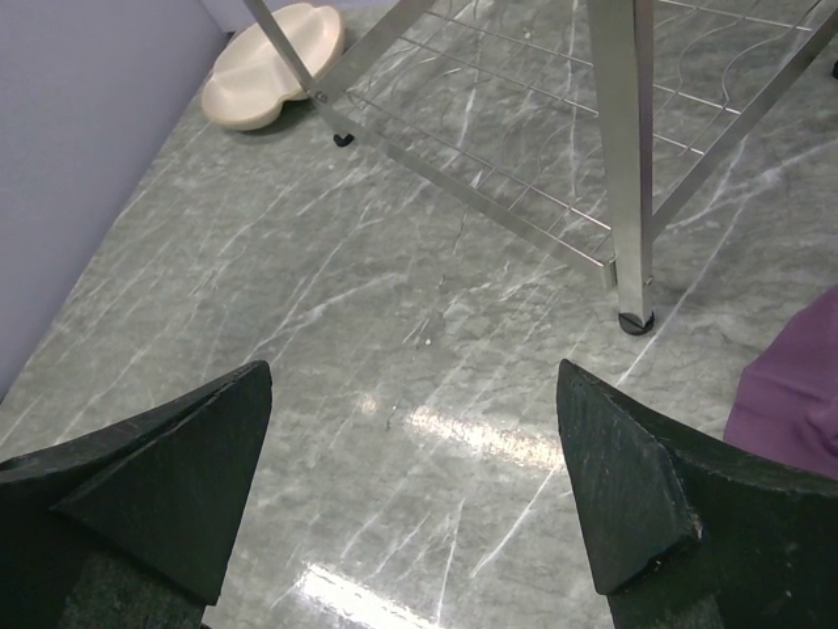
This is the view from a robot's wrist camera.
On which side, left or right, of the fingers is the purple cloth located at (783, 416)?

right

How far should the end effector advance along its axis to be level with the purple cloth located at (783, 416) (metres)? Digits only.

0.063

